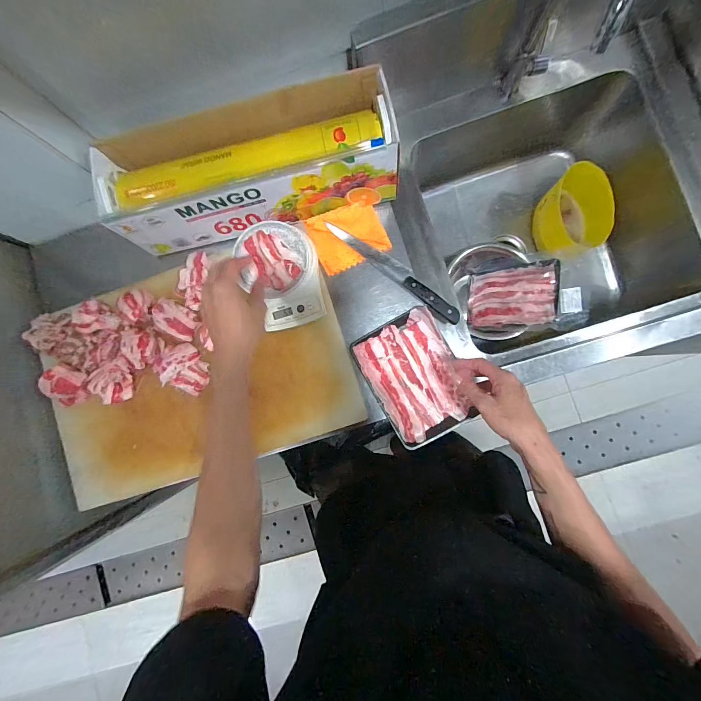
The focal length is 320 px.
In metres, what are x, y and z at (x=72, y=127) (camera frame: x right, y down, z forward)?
(-0.497, -0.399, 0.575)

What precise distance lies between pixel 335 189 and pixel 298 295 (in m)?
0.19

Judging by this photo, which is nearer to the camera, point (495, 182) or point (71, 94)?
point (71, 94)

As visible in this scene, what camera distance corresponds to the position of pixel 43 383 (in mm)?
590

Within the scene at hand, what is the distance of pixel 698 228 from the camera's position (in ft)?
2.12

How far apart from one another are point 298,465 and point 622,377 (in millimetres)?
1311

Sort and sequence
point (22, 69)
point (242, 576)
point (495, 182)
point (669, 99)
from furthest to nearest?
point (495, 182) > point (669, 99) > point (22, 69) > point (242, 576)

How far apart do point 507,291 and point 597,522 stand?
60.0 cm

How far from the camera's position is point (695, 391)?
127.2 centimetres

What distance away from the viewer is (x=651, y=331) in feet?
2.10

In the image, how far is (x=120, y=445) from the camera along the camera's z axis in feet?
2.00

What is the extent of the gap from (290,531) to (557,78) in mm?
1696

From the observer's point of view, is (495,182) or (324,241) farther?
(495,182)

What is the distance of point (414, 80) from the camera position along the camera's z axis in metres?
0.68

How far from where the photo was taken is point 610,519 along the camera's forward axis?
1.27 m

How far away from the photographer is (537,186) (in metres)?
0.88

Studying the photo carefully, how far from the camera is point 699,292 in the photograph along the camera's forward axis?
653mm

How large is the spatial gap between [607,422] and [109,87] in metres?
1.82

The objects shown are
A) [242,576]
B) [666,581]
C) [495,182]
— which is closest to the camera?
[242,576]

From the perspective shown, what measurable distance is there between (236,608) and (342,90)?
74.7 centimetres

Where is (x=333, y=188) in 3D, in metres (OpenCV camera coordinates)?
(-0.029, -0.278, 0.552)

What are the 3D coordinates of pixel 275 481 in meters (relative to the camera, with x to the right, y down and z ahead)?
(-0.338, 0.586, 1.443)

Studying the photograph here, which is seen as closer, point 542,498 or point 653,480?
point 542,498
